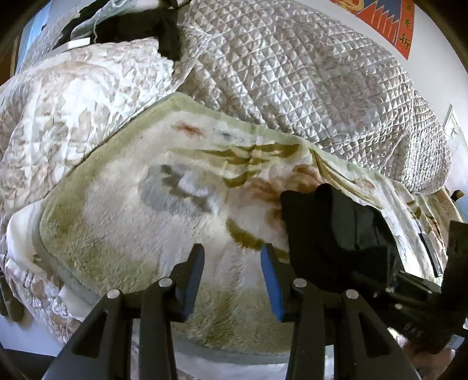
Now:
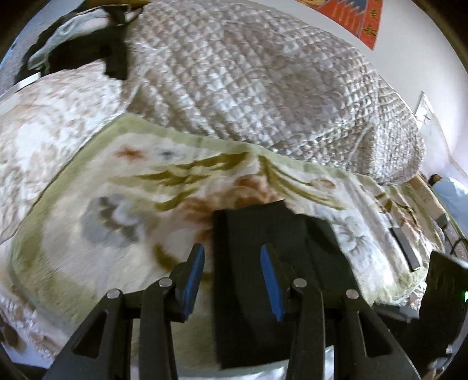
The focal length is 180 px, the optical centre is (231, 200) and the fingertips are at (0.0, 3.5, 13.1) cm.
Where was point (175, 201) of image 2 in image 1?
[242, 179]
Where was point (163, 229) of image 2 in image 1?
[233, 204]
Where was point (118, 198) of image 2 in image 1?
[183, 169]
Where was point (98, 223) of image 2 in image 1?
[162, 190]
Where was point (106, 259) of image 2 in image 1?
[174, 228]
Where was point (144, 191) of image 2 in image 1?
[211, 165]
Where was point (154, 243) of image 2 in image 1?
[227, 216]
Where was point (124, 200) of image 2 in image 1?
[189, 171]
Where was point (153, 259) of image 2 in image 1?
[227, 233]
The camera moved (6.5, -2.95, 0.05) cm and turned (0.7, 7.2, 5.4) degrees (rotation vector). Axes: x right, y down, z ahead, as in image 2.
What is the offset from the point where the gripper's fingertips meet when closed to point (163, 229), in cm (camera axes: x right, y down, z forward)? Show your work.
Match in image 1: (233, 204)
Lens distortion: too large to triangulate
Estimated depth ≈ 22.0 cm
Right of the camera ≈ -8.8 cm
Down from the camera ≈ 3.8 cm
From the fingertips = (right, down, depth) − fingertips = (-8.8, 3.8, 22.0) − (0.0, 3.5, 13.1) = (-8.8, 0.3, 8.9) cm
Between the fingers? no
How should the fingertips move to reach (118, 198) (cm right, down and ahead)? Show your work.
Match in image 1: (183, 169)
Lens distortion: too large to triangulate
Estimated depth ≈ 22.0 cm
Right of the camera ≈ -16.0 cm
Down from the camera ≈ -0.2 cm
From the fingertips = (right, down, depth) − fingertips = (-16.0, -0.2, 22.0) − (0.0, 3.5, 13.1) = (-16.0, -3.7, 8.9) cm
Between the fingers? no
